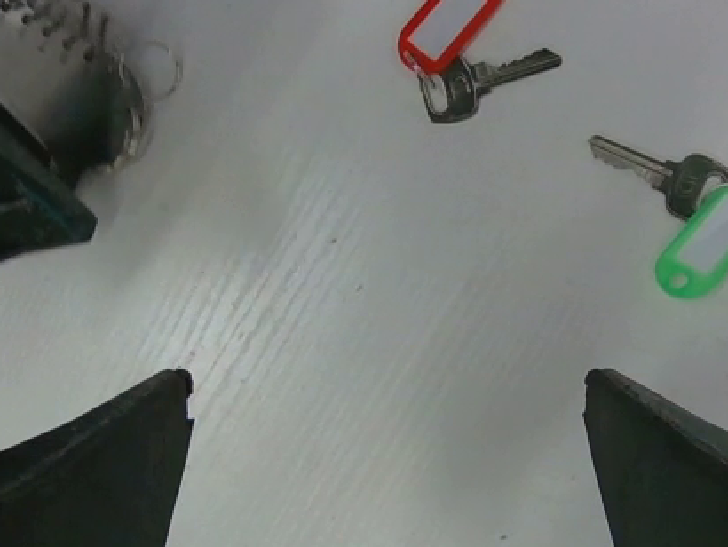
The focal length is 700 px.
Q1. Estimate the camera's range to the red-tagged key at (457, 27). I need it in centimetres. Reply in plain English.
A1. The image puts the red-tagged key at (457, 27) at a depth of 25.9 cm.

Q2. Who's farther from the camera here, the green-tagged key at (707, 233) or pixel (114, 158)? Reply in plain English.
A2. Depth comparison of the green-tagged key at (707, 233) and pixel (114, 158): the farther is pixel (114, 158).

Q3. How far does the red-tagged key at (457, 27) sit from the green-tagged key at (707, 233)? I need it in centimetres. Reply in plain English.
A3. Measured point to point, the green-tagged key at (707, 233) and the red-tagged key at (457, 27) are 11.7 cm apart.

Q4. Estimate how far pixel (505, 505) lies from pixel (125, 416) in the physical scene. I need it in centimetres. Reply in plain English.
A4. Pixel (505, 505) lies at a distance from pixel (125, 416) of about 17.8 cm.

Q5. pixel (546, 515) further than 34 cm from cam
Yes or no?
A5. No.

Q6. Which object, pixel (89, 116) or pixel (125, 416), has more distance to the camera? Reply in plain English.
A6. Looking at pixel (89, 116) and pixel (125, 416), the one further back is pixel (89, 116).

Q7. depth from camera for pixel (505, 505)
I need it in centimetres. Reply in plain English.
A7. Along the camera's viewing axis, pixel (505, 505) is 25.2 cm out.

